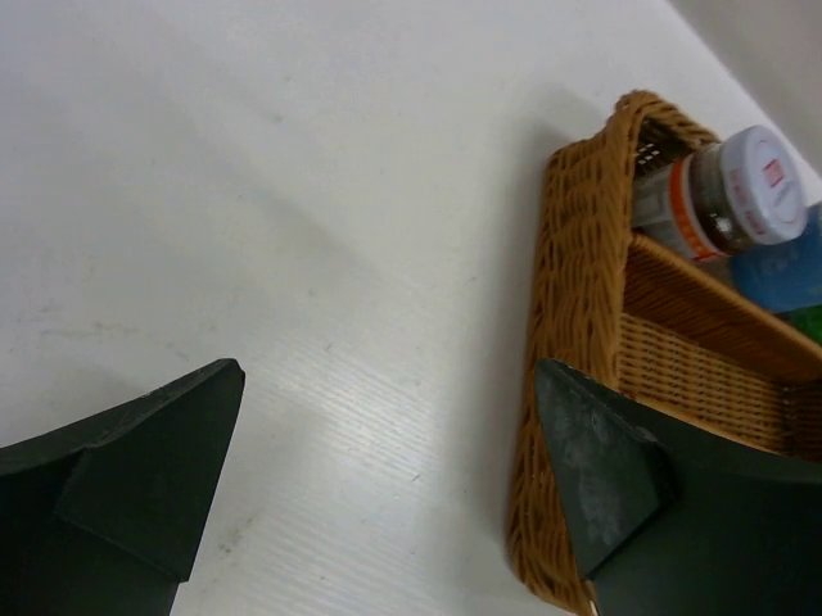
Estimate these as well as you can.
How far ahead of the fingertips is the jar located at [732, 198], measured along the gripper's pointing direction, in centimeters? approximately 11.9 cm
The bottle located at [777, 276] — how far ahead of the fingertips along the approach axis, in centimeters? approximately 12.4 cm
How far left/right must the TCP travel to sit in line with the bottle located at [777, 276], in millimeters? 229 mm to the right
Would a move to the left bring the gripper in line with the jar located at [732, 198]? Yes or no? no
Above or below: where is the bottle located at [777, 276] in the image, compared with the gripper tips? above
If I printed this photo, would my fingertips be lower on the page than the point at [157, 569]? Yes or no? no
